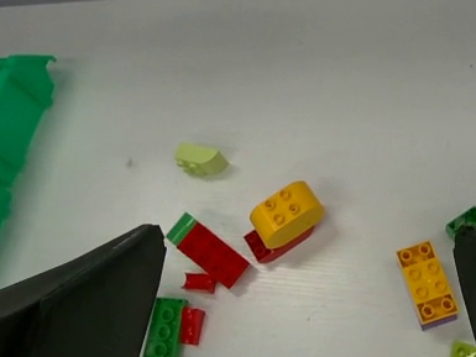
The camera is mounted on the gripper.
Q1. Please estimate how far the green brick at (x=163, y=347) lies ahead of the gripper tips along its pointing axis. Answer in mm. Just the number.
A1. 83

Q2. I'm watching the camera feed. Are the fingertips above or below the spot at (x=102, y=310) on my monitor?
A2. above

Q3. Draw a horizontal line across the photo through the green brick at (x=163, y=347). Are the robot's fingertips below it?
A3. no

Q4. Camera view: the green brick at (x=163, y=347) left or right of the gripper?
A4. left

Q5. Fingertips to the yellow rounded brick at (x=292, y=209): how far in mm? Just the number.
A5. 278

